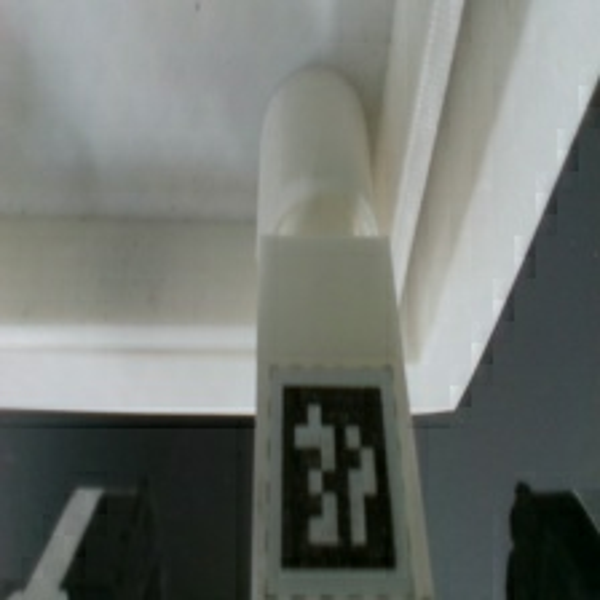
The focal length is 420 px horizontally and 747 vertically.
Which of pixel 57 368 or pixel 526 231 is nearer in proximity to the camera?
pixel 526 231

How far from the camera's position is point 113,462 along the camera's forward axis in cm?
23.5

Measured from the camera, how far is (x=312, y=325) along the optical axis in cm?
9.6

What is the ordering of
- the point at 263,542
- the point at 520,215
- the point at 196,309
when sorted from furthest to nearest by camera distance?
the point at 196,309
the point at 520,215
the point at 263,542

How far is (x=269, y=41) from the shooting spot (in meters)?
0.121

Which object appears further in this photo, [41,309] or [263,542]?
[41,309]

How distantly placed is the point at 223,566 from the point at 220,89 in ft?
0.774

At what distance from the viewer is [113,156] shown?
0.137m

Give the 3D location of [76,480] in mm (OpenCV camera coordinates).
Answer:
(-131, 60, 245)

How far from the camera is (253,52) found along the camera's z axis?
0.122 m

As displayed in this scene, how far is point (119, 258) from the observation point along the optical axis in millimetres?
144

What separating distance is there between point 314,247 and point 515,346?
13.5 centimetres

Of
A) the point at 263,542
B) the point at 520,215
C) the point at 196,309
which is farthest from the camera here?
the point at 196,309

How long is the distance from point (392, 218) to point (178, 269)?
0.072 meters

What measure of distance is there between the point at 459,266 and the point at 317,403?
6.0 cm

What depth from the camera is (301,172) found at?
0.379 feet

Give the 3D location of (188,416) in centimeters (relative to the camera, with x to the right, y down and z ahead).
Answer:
(-5.9, 3.5, 21.7)

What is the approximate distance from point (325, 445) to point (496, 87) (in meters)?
0.063

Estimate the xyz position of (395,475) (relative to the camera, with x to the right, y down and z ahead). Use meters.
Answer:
(0.018, 0.020, 0.085)

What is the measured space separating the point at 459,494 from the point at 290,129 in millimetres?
203

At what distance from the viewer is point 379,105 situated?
0.432 ft

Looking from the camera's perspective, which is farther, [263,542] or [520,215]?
[520,215]

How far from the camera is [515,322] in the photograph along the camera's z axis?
0.189 m
